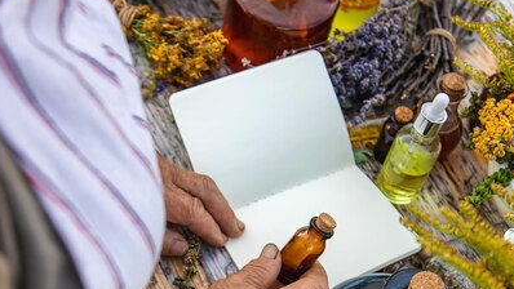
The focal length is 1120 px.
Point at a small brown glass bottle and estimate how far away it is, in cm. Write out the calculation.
Pixel: (452, 112)
Opposite edges: (444, 159), (455, 72)
Size in pixels = sqrt((455 - 444)**2 + (159 - 72)**2) = 88 px
Real size ~ 8.0 cm
Depth = focal length * real size / size in pixels = 1120 * 8.0 / 88 = 101.8 cm
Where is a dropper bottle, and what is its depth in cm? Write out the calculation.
Pixel: (413, 154)
Opposite edges: (390, 200), (443, 93)
Size in pixels = sqrt((443 - 390)**2 + (200 - 93)**2) = 119 px
Real size ~ 10.8 cm
Depth = focal length * real size / size in pixels = 1120 * 10.8 / 119 = 101.6 cm
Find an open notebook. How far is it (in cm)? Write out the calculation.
Pixel: (288, 163)
Opposite edges: (211, 83), (384, 263)
Size in pixels = sqrt((384 - 211)**2 + (263 - 83)**2) = 250 px
Real size ~ 23.4 cm
Depth = focal length * real size / size in pixels = 1120 * 23.4 / 250 = 104.8 cm
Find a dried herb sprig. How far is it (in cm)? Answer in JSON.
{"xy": [433, 35], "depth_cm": 110.6}
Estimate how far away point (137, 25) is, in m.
1.10
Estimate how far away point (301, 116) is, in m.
1.06
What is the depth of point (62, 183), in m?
0.67
